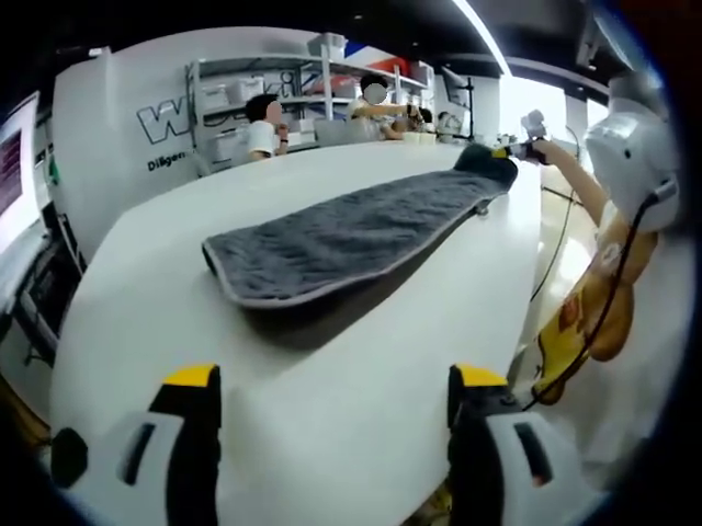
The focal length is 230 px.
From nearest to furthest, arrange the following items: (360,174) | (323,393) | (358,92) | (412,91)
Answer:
(323,393), (360,174), (358,92), (412,91)

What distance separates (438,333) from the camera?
149mm

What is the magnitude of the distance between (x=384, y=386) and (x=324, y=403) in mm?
37

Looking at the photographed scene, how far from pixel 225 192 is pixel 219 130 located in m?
2.325

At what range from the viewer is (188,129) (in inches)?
69.81

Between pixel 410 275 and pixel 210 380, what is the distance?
0.589ft

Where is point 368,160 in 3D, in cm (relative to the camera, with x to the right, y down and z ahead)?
(7.9, -34.7, 73.1)

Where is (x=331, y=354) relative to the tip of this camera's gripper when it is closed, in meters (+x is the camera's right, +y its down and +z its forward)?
(-0.006, 0.009, 0.018)

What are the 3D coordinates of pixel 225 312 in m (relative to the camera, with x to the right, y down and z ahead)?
(-0.102, 0.043, 0.177)

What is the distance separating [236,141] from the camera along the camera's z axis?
5.980 ft

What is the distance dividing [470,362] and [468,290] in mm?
75

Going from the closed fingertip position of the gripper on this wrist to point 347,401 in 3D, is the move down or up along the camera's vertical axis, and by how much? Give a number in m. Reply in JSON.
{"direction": "down", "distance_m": 0.028}

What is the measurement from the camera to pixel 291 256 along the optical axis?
0.674 ft

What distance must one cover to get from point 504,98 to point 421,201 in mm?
6151

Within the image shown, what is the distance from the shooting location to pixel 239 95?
5.099 ft

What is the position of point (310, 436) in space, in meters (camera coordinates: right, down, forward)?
(-0.018, 0.092, 0.096)

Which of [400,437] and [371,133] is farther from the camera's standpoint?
[371,133]

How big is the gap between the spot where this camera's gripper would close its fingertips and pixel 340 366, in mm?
18

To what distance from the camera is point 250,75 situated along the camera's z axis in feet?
6.438

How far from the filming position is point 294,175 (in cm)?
59.5

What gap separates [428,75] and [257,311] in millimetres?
5571

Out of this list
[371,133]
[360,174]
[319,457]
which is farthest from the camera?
[371,133]

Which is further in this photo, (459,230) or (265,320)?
(459,230)

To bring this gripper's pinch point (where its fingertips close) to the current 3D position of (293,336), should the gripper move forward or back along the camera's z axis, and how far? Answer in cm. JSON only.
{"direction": "forward", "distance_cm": 3.1}

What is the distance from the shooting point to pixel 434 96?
164.73 inches

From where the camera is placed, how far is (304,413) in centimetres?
10.8

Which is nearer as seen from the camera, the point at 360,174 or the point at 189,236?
the point at 189,236
